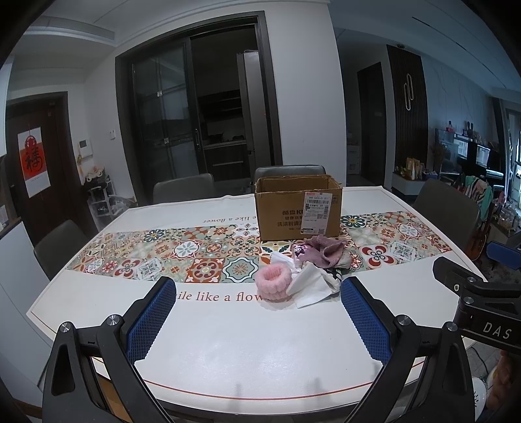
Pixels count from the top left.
- Not the length, the width: how wide is the cardboard box at <279, 197>?
A) 227 mm B) 114 mm
- A)
- Measure how far the cardboard box at <279, 197> and the mauve towel at <324, 254> are from each other.
A) 355 mm B) 185 mm
- B)
- What's the camera depth reading for the mauve towel at <324, 254>?
A) 606 mm B) 412 mm C) 891 mm D) 1310 mm
- B)
